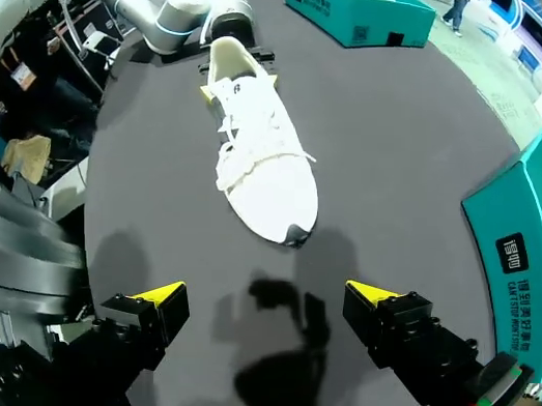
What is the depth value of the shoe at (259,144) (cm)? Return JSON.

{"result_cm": 23}

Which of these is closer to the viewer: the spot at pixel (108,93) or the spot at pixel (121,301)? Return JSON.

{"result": "spot at pixel (121,301)"}

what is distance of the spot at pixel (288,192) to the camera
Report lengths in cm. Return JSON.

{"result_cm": 22}

